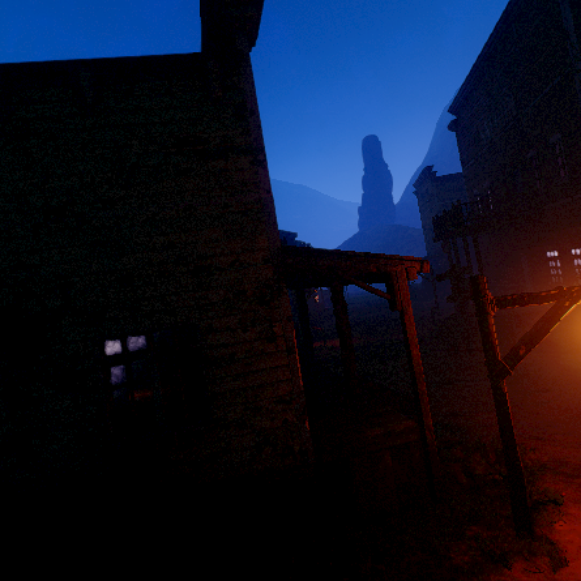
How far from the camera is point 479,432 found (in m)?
8.99

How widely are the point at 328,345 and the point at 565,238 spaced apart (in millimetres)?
12038

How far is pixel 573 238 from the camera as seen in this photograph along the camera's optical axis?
14887 millimetres

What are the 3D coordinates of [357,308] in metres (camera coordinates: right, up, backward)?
(6.79, -1.71, -42.84)

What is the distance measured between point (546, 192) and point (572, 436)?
447 inches

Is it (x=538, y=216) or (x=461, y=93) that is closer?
(x=538, y=216)

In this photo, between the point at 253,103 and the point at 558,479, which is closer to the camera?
the point at 253,103

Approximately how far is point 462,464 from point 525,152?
15.0 m

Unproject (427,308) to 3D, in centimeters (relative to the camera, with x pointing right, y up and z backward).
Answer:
(1071, -131, -3297)

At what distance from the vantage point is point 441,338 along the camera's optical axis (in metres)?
19.2

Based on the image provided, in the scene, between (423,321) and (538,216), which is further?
(423,321)

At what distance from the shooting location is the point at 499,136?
1958 centimetres

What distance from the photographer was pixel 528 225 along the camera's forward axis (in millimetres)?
18427

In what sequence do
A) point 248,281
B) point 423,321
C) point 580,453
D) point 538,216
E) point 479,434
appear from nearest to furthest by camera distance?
point 248,281 → point 580,453 → point 479,434 → point 538,216 → point 423,321

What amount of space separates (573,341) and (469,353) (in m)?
3.38

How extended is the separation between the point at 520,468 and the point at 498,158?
18.7 meters

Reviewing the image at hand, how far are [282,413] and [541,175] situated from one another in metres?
15.4

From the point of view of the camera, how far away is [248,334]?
20.1 feet

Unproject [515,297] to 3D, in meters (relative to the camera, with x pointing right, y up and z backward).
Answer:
(2.87, -0.06, -5.41)

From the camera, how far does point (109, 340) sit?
5.95 metres

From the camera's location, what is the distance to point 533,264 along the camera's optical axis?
18.7 m

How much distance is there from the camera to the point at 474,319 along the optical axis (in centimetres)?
1918

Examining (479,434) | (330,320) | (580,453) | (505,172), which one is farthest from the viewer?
(330,320)
